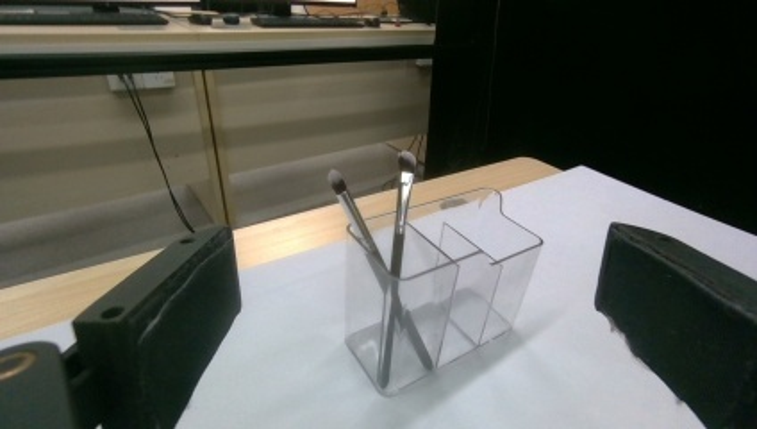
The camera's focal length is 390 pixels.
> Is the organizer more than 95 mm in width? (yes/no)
yes
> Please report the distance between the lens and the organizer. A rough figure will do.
226 mm
